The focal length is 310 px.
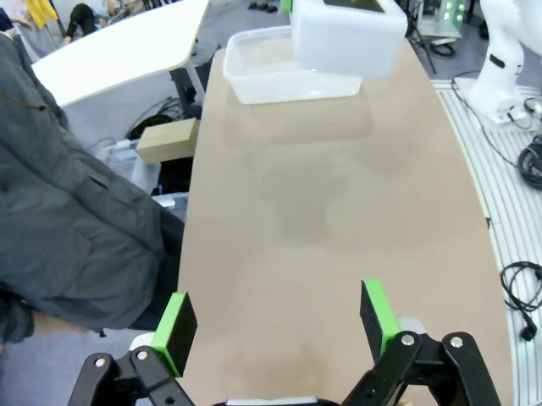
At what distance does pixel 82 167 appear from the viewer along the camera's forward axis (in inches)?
19.30

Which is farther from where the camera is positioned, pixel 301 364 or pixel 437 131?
pixel 437 131

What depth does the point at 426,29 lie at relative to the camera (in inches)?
82.61

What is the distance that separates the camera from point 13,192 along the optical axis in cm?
34.8

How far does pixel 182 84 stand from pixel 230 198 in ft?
4.64

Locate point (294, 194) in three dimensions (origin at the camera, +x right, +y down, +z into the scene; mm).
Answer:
(39, -26, 590)

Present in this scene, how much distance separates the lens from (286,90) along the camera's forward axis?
2.194 ft

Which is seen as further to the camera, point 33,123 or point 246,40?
point 246,40

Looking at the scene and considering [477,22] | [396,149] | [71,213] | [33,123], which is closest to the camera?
[33,123]

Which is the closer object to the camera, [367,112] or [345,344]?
[345,344]

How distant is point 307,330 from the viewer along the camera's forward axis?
1.541ft

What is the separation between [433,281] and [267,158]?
404mm

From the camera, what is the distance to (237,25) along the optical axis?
2.54m

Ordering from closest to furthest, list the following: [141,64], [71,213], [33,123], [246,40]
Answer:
[33,123] → [71,213] → [246,40] → [141,64]

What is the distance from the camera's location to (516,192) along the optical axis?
66.0 cm

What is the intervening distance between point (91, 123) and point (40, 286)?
2.37 meters

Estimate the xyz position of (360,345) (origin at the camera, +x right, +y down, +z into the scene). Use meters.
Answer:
(0.138, 0.221, 0.446)

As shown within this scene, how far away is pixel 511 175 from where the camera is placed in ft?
2.25

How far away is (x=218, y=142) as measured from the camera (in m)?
0.68

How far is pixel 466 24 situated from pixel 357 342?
10.886 feet

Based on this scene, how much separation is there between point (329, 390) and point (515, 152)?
2.747ft

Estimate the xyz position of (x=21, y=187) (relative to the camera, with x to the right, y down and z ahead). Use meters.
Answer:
(-0.392, -0.031, 0.363)

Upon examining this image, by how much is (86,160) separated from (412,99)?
0.74m
